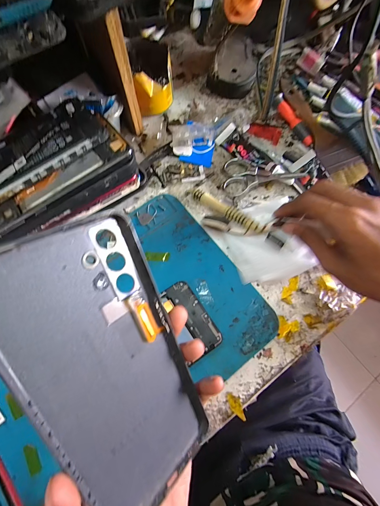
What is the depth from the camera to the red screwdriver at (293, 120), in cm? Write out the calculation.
Edge pixels: (275, 96), (311, 146)
Physical size across the view ~ 8.2 cm
Apparent size = sqrt((311 - 275)**2 + (146 - 96)**2) = 62 px
Focal length ~ 240 px
Distance from the camera = focal length * physical size / apparent size = 240 * 8.2 / 62 = 31.7 cm
